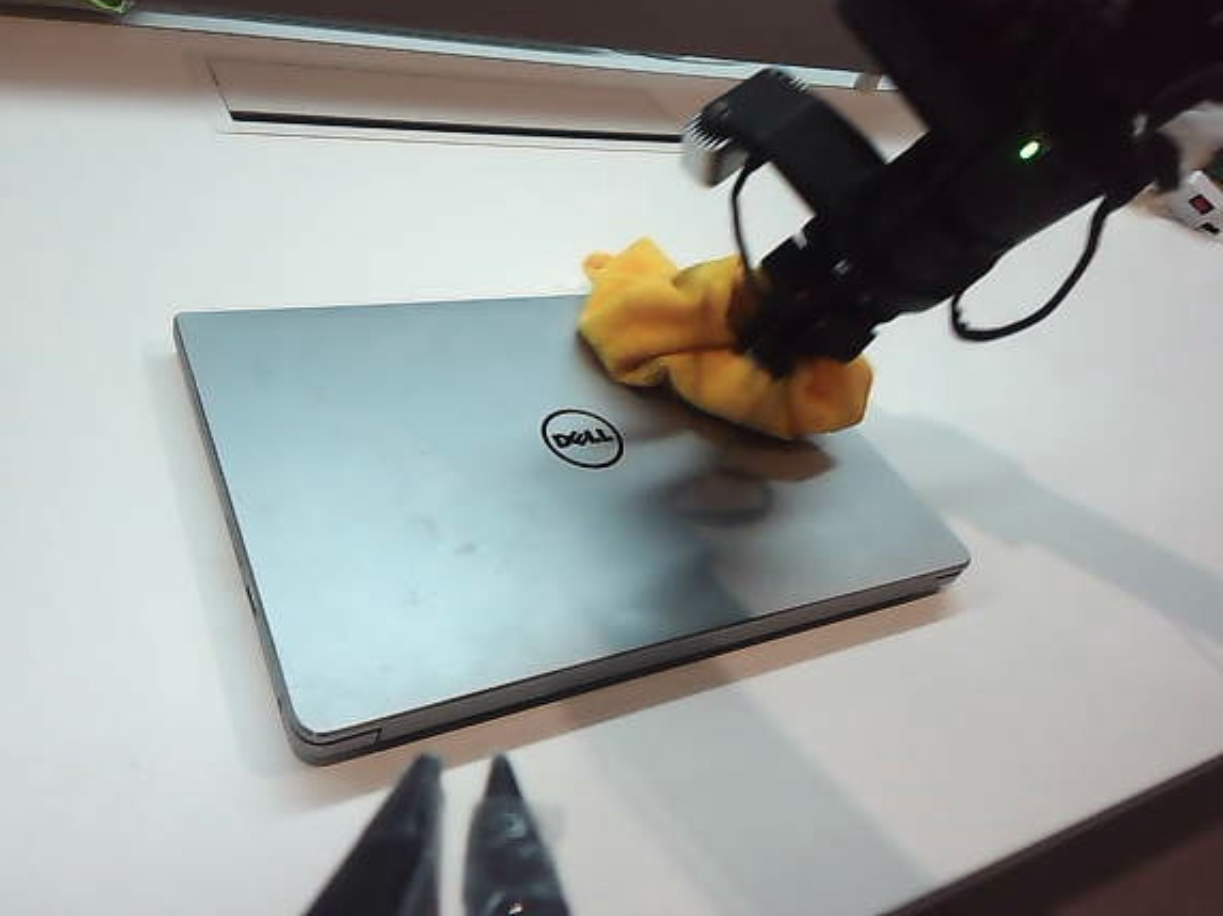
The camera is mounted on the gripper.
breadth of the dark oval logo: 39 millimetres.
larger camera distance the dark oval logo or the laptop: The dark oval logo.
